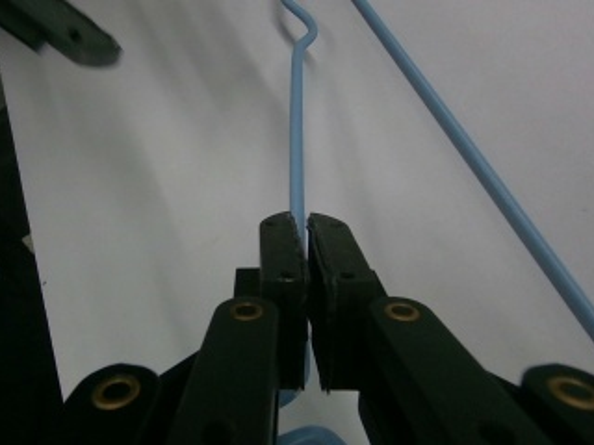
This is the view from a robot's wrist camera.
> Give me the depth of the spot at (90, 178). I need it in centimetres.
16.9
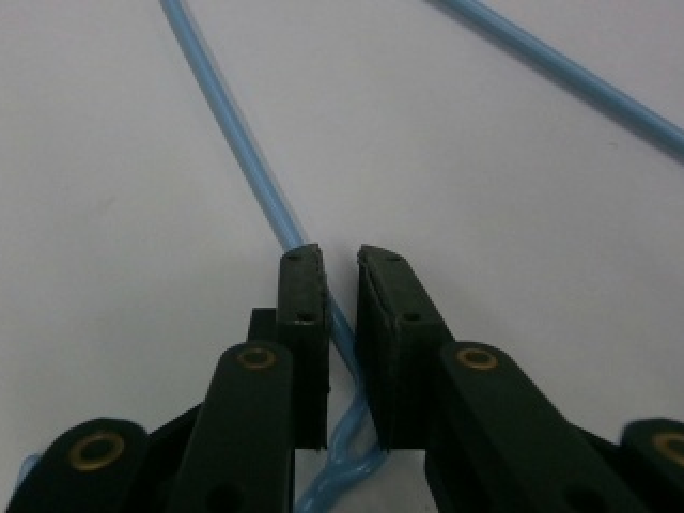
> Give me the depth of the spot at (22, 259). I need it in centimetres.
10.9
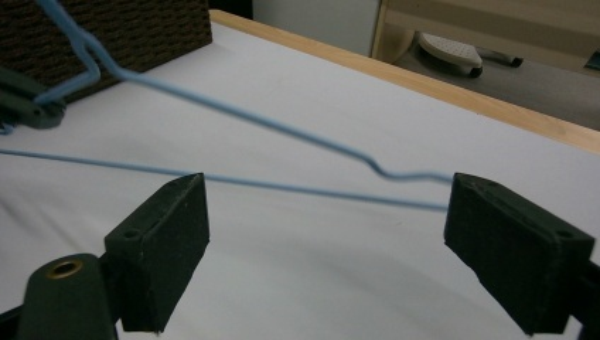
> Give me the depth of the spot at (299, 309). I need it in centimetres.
21.0
